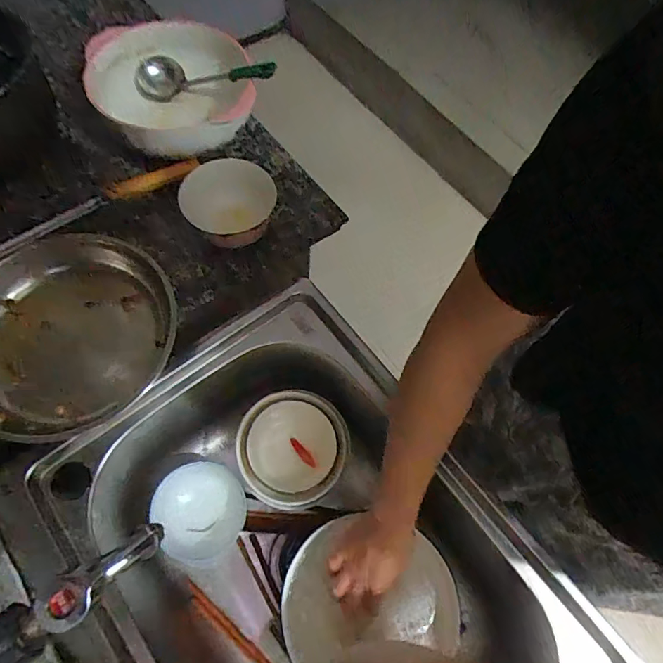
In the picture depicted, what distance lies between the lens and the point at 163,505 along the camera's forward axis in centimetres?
57.4

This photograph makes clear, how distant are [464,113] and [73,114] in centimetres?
118.4

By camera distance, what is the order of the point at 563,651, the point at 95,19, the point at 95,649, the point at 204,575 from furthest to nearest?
the point at 95,19 > the point at 204,575 > the point at 563,651 > the point at 95,649

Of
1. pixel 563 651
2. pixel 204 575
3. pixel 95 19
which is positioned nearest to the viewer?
pixel 563 651

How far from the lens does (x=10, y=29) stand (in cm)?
54.1

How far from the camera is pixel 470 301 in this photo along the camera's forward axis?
0.36 meters

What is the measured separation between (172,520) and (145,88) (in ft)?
1.91

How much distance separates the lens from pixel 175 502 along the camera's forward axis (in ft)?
1.90

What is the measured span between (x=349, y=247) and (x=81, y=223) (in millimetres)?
628

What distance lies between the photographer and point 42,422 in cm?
45.7

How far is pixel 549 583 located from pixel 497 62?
1361mm

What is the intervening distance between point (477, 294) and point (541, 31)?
133.6cm

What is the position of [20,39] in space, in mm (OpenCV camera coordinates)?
(-369, -348, 551)

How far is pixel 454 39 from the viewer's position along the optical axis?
116.6 cm

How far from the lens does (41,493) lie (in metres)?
0.45

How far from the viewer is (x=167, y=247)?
552 mm

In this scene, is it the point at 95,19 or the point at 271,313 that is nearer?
the point at 271,313

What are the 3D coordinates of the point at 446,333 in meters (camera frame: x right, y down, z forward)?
(0.094, 0.002, 0.383)

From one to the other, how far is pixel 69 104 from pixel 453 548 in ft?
2.50

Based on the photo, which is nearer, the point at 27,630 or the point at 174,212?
the point at 27,630

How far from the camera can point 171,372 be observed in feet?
1.67

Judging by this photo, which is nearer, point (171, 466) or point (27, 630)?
point (27, 630)

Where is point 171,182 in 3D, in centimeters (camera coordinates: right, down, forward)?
(-19.8, -18.5, 57.7)
